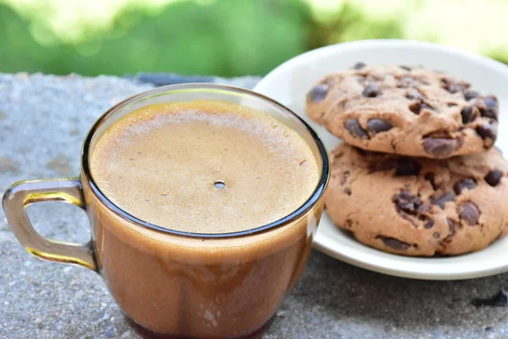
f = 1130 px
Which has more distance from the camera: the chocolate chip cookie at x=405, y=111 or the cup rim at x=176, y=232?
The chocolate chip cookie.
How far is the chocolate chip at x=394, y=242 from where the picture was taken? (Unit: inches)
16.4 inches.
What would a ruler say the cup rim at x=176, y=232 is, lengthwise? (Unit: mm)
79 millimetres.
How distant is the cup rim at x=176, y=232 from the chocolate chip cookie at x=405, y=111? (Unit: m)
0.118 metres.
